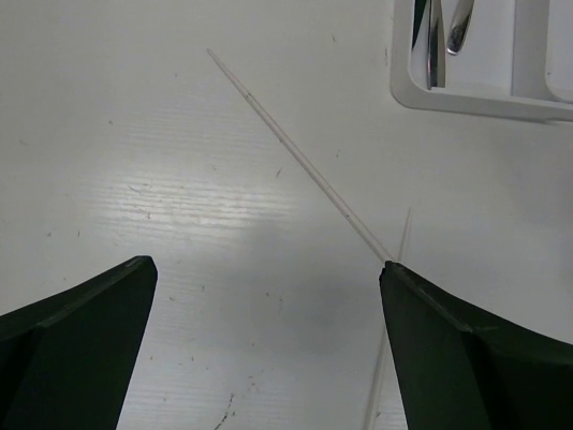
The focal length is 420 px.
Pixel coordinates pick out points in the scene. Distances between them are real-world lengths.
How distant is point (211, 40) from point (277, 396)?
294mm

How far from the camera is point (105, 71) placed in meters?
0.338

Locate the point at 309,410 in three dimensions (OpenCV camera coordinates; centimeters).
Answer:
(1.9, 15.8, 33.8)

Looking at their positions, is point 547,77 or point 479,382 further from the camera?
point 547,77

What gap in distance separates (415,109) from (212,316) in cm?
23.8

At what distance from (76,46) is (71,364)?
32.1 centimetres

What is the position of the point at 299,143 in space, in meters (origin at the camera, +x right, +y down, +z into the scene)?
(0.011, -0.059, 0.346)

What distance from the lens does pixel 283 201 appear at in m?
0.343

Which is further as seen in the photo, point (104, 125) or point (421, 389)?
point (104, 125)

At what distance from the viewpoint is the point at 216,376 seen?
335 millimetres

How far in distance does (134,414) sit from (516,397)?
1.098 ft

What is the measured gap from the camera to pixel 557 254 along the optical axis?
1.168ft

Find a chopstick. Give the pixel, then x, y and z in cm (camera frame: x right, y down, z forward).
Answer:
[305, 159], at (1.5, -4.5, 34.4)

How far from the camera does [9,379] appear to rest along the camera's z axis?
2.81 inches

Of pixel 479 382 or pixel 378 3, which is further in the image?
pixel 378 3

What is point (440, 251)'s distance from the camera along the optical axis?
1.147ft

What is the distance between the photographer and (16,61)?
0.334 meters

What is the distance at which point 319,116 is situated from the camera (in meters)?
0.347
